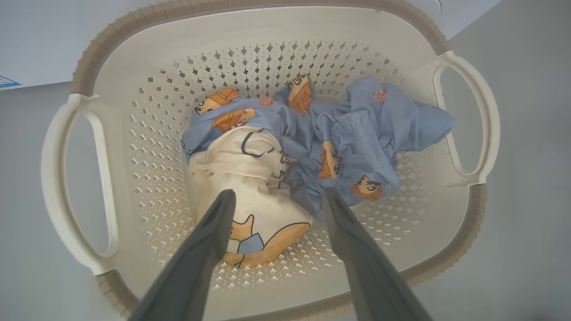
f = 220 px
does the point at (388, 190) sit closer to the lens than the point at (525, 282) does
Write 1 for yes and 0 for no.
1
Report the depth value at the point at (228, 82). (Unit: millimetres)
232 mm
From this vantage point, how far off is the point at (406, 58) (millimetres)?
197 mm
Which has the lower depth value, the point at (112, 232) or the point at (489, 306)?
The point at (112, 232)
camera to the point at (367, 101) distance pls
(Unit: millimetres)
192 mm
